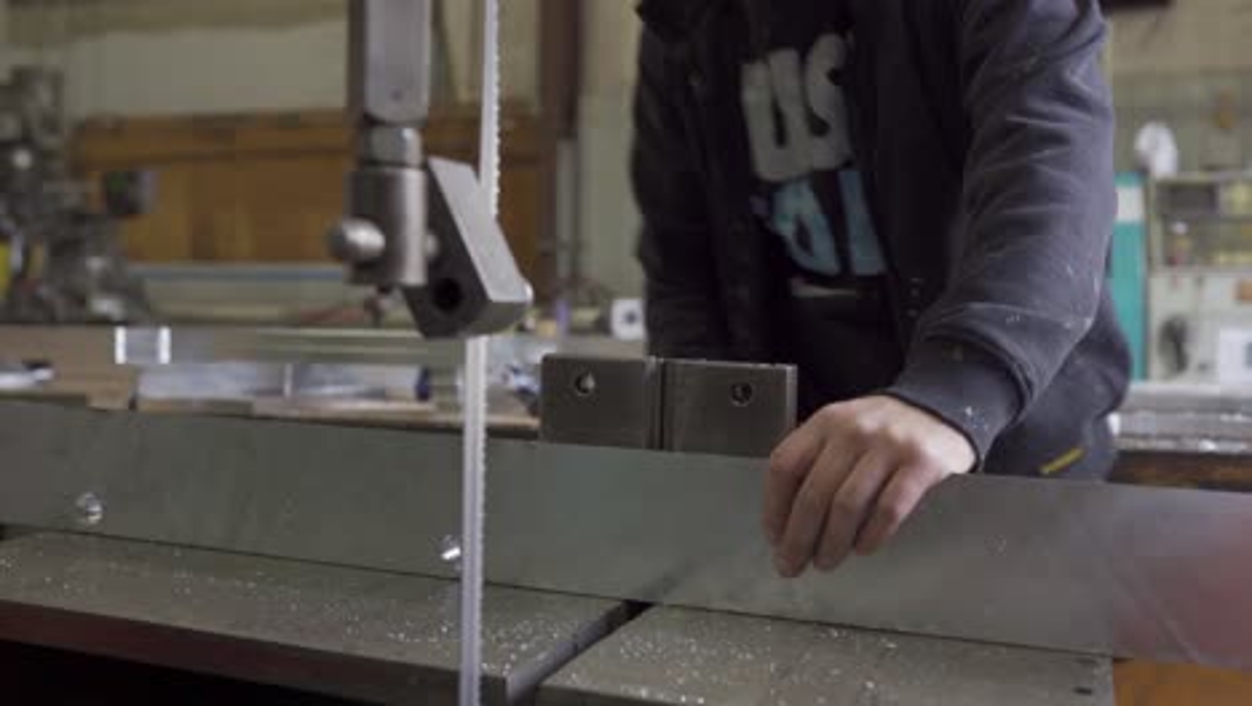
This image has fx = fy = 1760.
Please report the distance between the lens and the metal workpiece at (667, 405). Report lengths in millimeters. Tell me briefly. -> In this image, the depth of the metal workpiece at (667, 405) is roughly 1084 mm.
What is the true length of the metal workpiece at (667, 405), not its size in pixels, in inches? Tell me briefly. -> The true length of the metal workpiece at (667, 405), not its pixel size, is 6.1 in.
